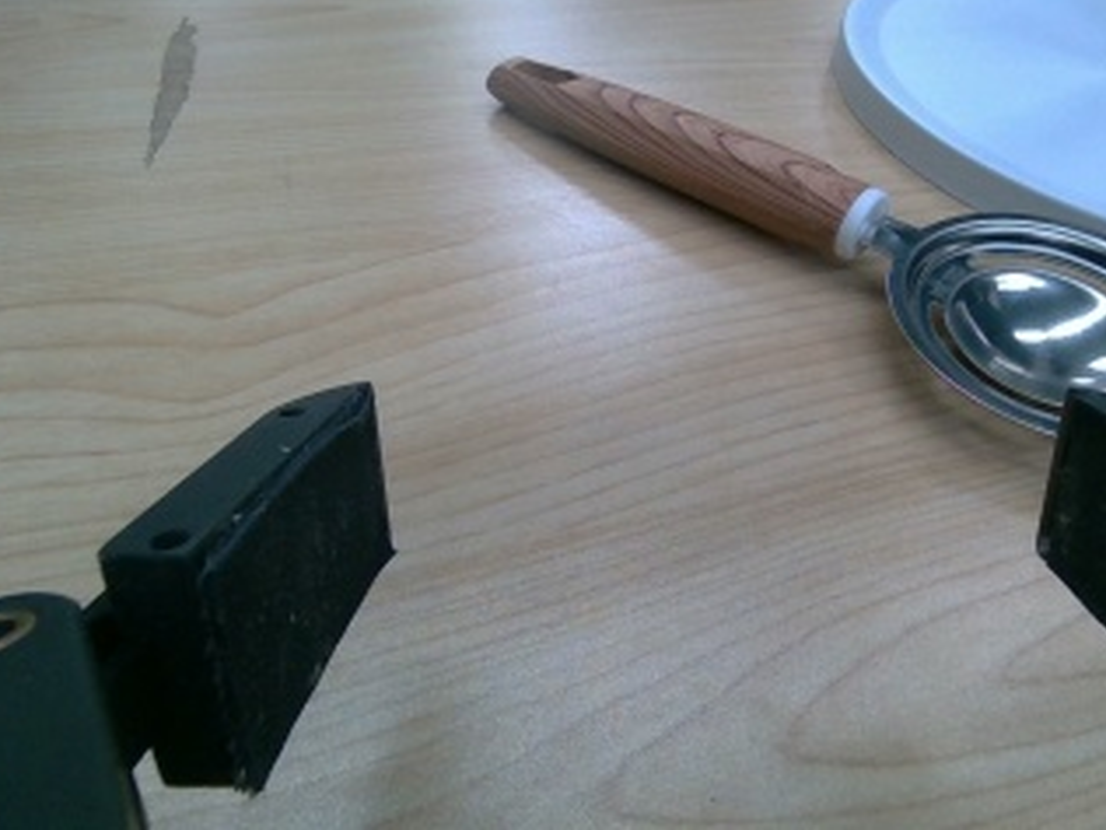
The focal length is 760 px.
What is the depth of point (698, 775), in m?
0.109
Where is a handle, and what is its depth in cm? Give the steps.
Position in the image: (778, 190)
Endpoints: (669, 188), (699, 114)
Apparent size = √((699 − 669)² + (188 − 114)²) = 80 px
Actual size ≈ 2.0 cm
Depth = focal length × actual size ÷ apparent size = 760 × 2.0 ÷ 80 = 19.0 cm
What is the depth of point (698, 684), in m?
0.117
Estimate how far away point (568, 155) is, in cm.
21.3
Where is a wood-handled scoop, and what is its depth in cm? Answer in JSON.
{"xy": [1041, 313], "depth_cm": 16.4}
